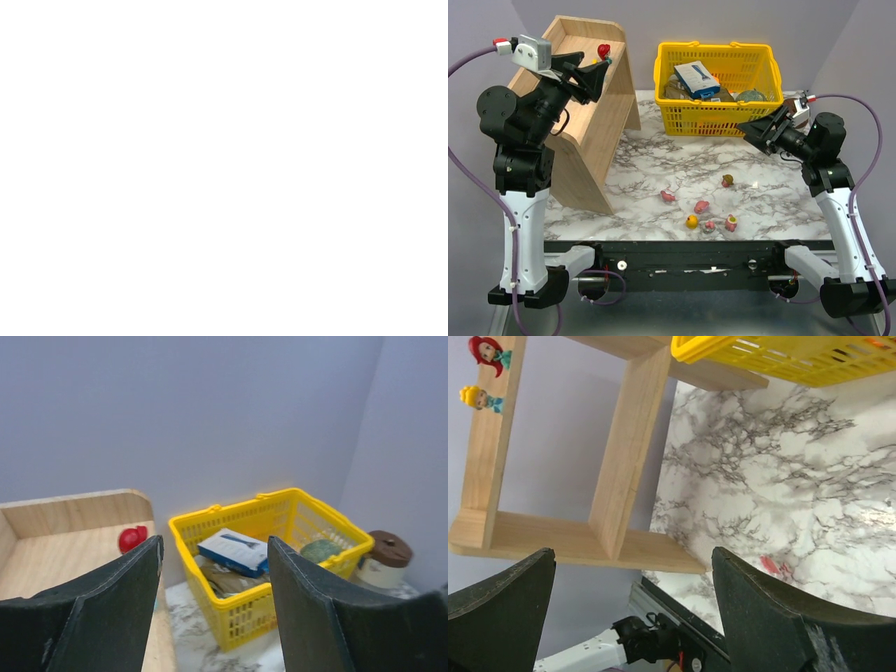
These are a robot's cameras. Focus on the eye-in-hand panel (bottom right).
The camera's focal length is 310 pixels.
> remaining end effector advance to the yellow-haired toy at pixel column 475, row 397? A rough figure will do. Tell me briefly.
Around 326 mm forward.
> For the yellow-haired toy at pixel column 475, row 397, what's the left/right correction for the gripper? A rough figure will do. Tell me briefly.
That's 229 mm to the left.
